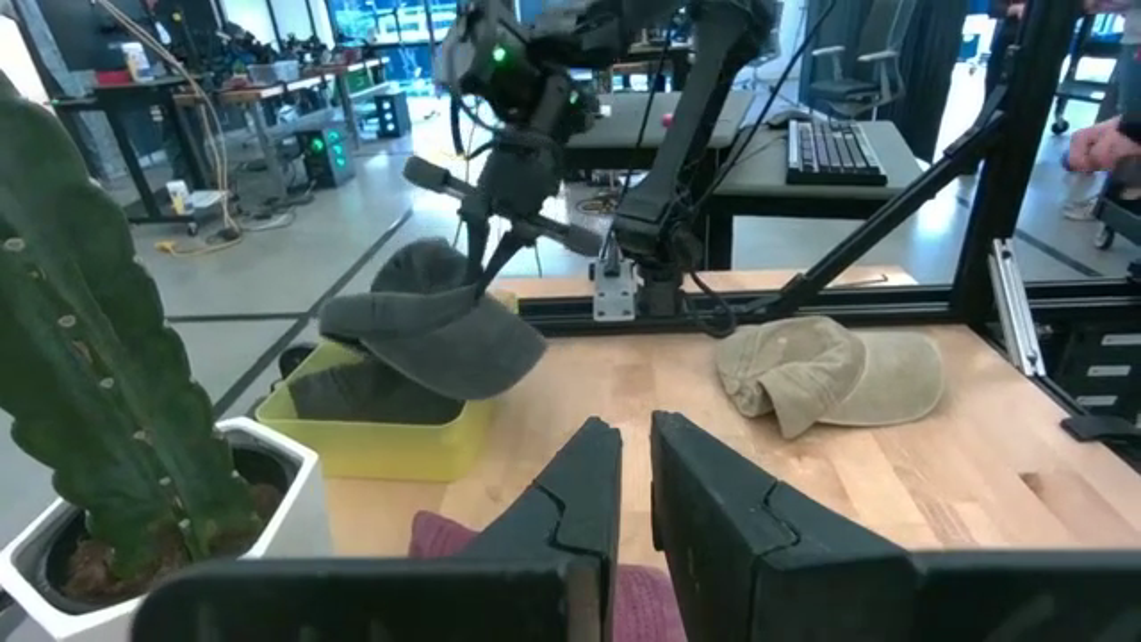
the hat seen at (810, 371) major axis length	213 mm
the shallow yellow plastic bin seen at (378, 452)–the hat seen at (810, 371) distance	390 mm
the shallow yellow plastic bin seen at (378, 452) distance from lens	487 mm
